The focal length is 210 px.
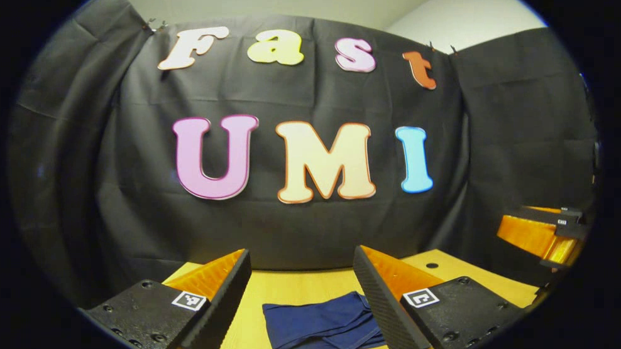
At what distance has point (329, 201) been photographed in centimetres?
63.2

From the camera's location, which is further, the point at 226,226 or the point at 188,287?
the point at 226,226

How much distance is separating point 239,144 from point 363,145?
1.313ft

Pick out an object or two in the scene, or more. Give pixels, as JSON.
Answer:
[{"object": "jeans", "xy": [322, 331]}]

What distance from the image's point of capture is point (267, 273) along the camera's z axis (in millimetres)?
644

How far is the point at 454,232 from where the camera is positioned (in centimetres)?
72.4

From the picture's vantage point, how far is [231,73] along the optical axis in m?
0.600

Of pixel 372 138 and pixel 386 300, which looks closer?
pixel 386 300

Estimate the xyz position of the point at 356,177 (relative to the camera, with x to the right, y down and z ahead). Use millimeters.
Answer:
(150, 11, 638)

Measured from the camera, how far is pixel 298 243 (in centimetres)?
63.0

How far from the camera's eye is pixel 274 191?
0.606 m

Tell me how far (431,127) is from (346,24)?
0.724m

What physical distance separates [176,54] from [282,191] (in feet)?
2.650

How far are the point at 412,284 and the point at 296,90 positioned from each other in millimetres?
688

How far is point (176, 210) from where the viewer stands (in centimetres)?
57.1

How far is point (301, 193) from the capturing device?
0.618 m

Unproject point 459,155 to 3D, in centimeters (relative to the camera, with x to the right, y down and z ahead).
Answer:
(65.9, -8.6, 70.5)

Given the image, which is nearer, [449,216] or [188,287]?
[188,287]
